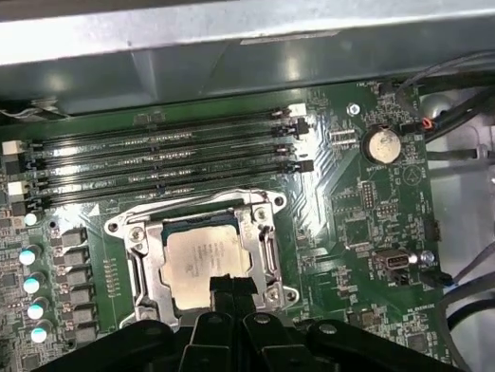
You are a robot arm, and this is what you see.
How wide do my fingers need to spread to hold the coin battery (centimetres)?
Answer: Approx. 2.4cm.
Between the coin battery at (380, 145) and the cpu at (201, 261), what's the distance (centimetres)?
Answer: Approx. 12.4cm.
